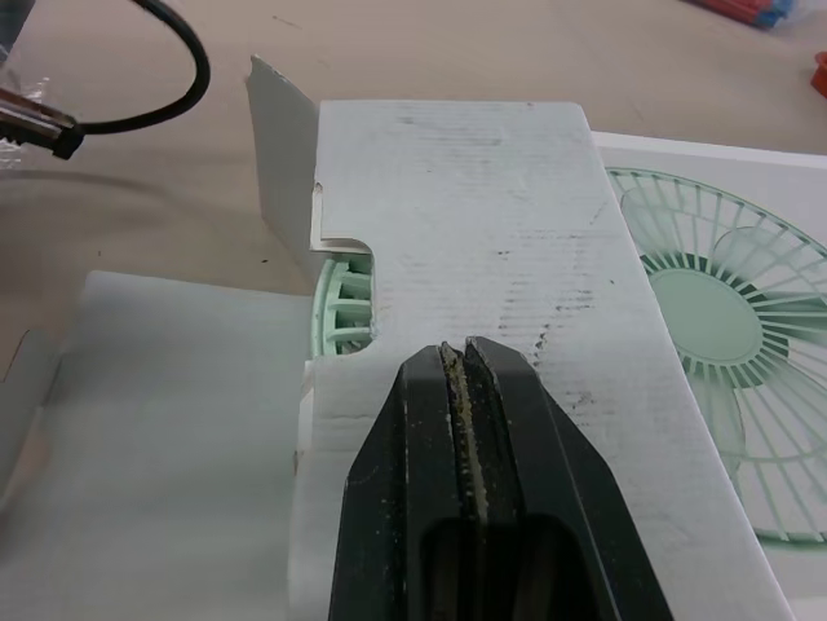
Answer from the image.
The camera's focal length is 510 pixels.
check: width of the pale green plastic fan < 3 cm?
Yep
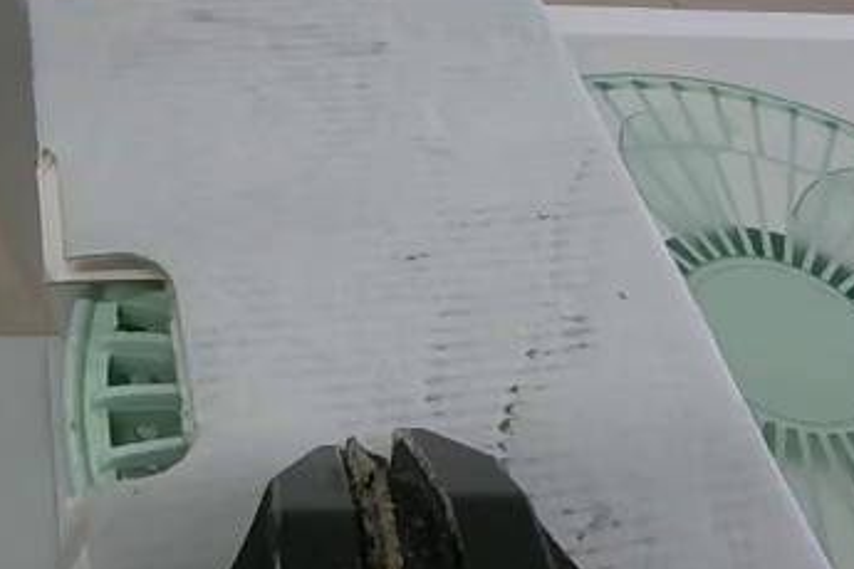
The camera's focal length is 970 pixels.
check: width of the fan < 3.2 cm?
Yep
